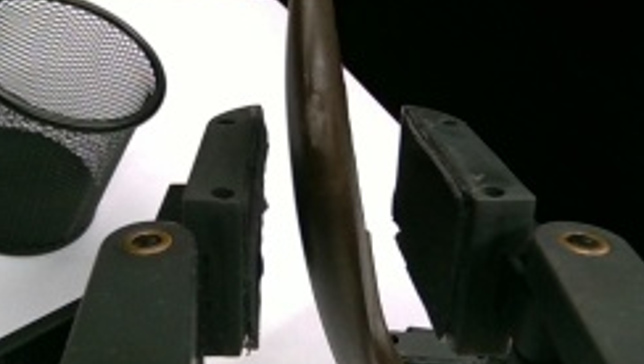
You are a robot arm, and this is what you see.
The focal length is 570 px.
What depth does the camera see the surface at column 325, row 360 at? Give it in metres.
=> 0.341
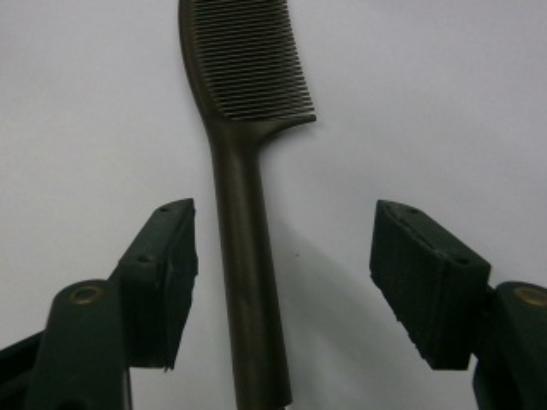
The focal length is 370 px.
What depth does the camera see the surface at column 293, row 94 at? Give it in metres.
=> 0.160
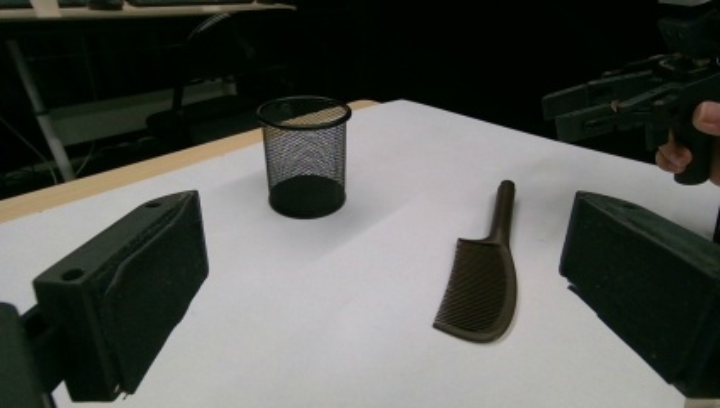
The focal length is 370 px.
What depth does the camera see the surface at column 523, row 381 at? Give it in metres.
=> 0.226
